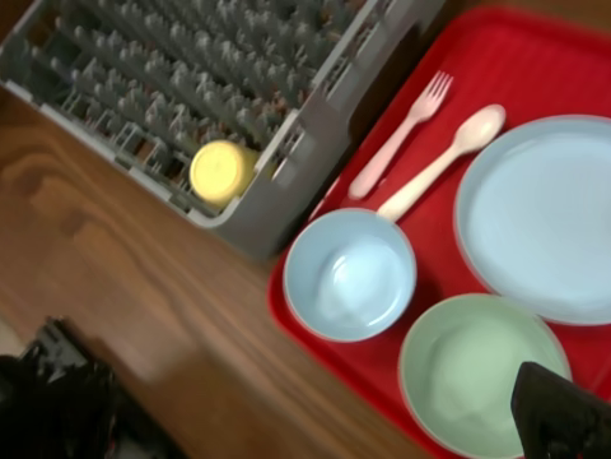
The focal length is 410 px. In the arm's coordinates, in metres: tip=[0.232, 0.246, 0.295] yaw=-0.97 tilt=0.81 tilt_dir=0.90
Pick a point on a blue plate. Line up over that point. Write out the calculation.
Blue plate: at (582, 223)
Spot straight below the gripper: (409, 374)
Gap right in the picture ~ 0.155 m
Gap up in the picture ~ 0.125 m
Picture right, in the arm's axes = (cos(yaw), sin(yaw)) = (cos(-0.97), sin(-0.97)) = (0.565, -0.825)
Picture up, in the arm's axes = (-sin(yaw), cos(yaw)) = (0.825, 0.565)
Move = gap right * picture right + gap up * picture up = 0.155 * (0.565, -0.825) + 0.125 * (0.825, 0.565) = (0.191, -0.057) m
New position = tip + move = (0.232, 0.246) + (0.191, -0.057) = (0.423, 0.189) m
Length of the move = sqrt(0.191**2 + (-0.057)**2) = 0.199 m
Already lined up (within 0.02 m)? 0.199 >= 0.02, so no
